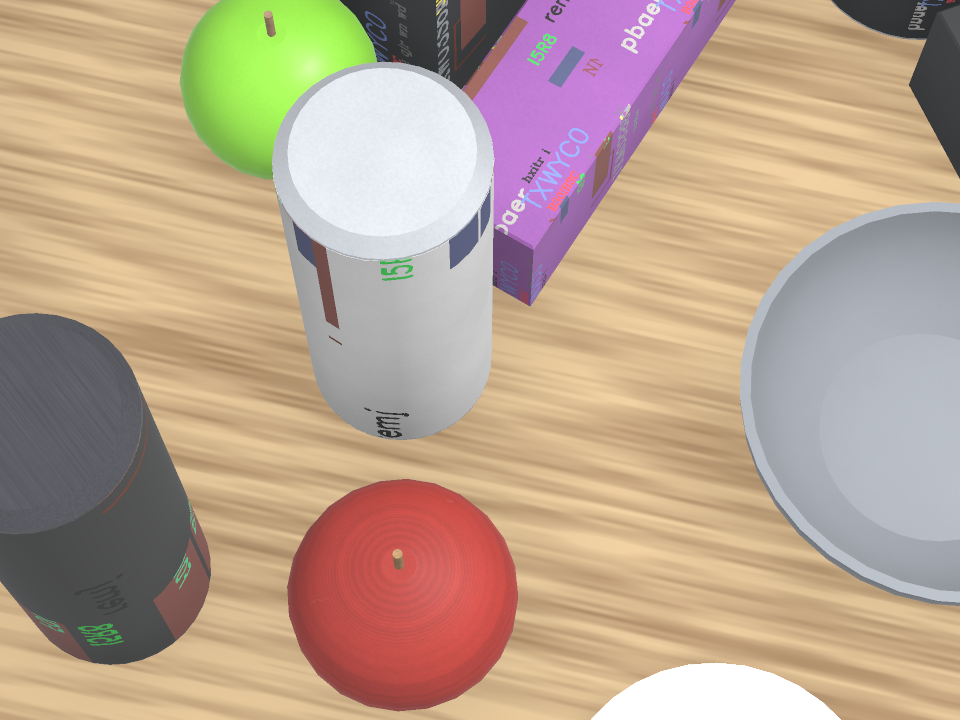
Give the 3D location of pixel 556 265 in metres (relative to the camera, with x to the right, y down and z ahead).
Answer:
(0.023, -0.029, 0.611)

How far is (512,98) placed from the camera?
0.588m

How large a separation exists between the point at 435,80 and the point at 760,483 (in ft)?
0.566

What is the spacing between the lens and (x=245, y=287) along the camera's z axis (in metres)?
0.611

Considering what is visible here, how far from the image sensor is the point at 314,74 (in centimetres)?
58.0

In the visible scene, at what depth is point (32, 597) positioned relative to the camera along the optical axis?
502mm

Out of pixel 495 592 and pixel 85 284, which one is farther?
pixel 85 284

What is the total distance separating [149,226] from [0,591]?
0.396ft

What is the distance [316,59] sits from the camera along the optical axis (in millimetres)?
581

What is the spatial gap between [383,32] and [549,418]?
0.419ft

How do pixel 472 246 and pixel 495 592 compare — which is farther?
pixel 495 592

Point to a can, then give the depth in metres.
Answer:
(391,244), 0.470 metres

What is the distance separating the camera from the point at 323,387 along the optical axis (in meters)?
0.581

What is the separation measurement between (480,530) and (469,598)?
0.067ft

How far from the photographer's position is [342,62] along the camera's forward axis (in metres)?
0.585

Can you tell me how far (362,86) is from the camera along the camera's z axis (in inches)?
19.05

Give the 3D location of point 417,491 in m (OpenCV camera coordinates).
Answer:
(-0.017, 0.035, 0.535)

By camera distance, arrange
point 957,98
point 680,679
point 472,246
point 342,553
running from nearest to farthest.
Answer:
1. point 472,246
2. point 342,553
3. point 680,679
4. point 957,98
